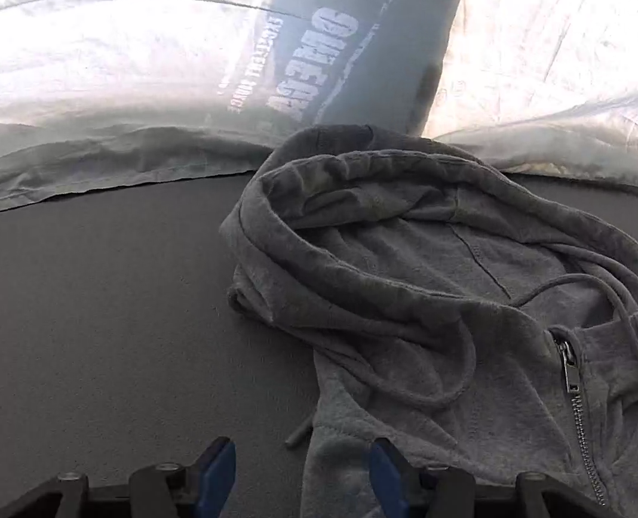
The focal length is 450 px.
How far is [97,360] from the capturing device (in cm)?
19.3

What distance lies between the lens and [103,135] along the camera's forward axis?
0.293 meters

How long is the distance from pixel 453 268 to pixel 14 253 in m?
0.279

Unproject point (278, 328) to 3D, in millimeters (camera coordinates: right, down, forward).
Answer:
(-20, 35, 220)

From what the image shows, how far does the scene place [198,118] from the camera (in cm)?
30.8

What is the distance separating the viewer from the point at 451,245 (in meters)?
0.284

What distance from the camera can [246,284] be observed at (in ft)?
0.690

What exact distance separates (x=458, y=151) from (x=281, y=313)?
0.652 feet

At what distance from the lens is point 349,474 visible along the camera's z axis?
0.144 m

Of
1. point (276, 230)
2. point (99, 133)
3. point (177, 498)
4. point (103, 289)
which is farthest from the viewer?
point (99, 133)

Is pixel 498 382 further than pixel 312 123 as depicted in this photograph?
No

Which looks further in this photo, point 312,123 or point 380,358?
point 312,123

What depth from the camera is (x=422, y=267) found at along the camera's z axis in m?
0.265

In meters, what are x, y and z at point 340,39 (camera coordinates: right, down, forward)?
(0.015, -0.151, 0.277)

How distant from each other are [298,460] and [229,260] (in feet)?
0.403

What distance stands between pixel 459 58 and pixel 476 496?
30.5 cm

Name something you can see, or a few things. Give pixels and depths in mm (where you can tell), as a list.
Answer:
- grey zip hoodie (477,290)
- dark grey table (35,357): 189 mm

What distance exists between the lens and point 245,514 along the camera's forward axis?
152mm
